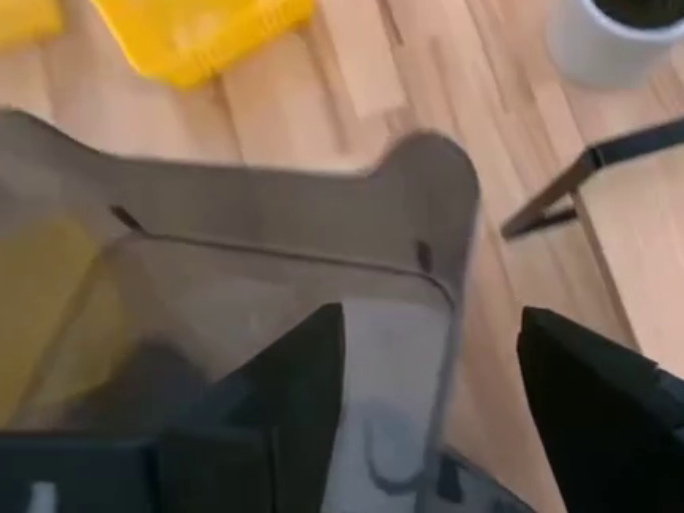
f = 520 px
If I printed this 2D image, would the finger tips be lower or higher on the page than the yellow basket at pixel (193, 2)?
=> lower
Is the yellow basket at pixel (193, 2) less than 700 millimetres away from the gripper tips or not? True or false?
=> true
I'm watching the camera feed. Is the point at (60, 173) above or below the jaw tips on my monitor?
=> above
